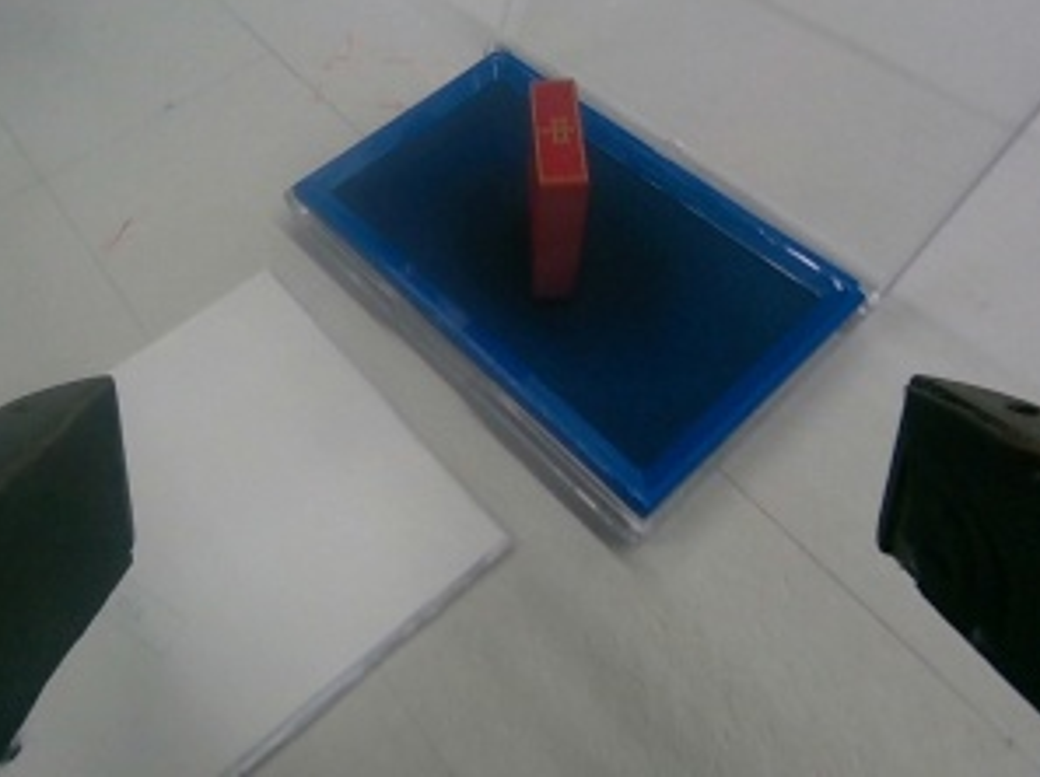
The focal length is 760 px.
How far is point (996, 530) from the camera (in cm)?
7.4
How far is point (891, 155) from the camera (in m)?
0.23
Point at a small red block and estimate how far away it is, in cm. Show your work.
Position in the image: (562, 162)
Edges: (558, 82), (558, 295)
Span in pixels = 295 - 82 = 213 px
Physical span ≈ 5.0 cm
Distance = focal length × physical span / span in pixels = 760 × 5.0 / 213 = 17.8 cm
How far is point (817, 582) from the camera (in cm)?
16.9
